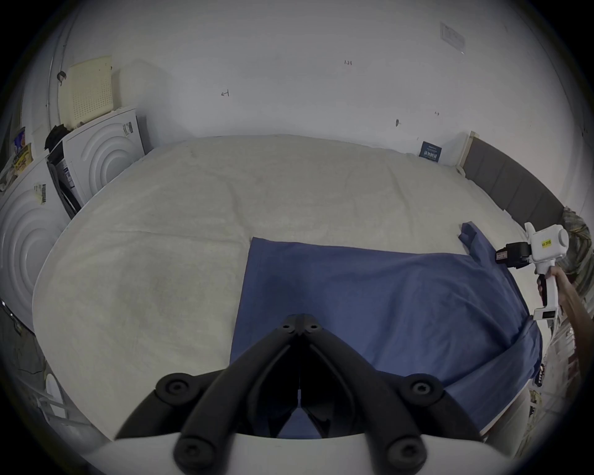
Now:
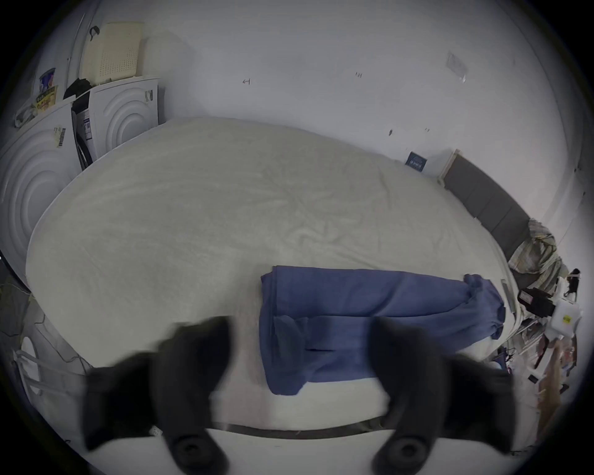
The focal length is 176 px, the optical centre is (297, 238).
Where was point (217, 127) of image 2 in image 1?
[195, 152]
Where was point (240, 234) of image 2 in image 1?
[186, 332]
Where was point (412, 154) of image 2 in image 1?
[425, 144]
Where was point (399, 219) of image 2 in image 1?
[426, 249]
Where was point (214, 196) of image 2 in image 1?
[163, 267]
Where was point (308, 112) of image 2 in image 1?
[299, 114]
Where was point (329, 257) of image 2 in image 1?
hidden
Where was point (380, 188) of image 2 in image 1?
[396, 202]
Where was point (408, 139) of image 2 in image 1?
[417, 126]
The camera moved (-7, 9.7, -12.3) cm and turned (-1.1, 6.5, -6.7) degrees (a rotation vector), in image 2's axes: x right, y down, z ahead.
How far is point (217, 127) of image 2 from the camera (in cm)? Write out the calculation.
Match in image 1: (195, 152)
Lens distortion: too large to triangulate
Depth ≈ 65.4 cm
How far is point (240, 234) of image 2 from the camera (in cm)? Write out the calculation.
Match in image 1: (186, 332)
Lens distortion: too large to triangulate
Depth ≈ 27.1 cm
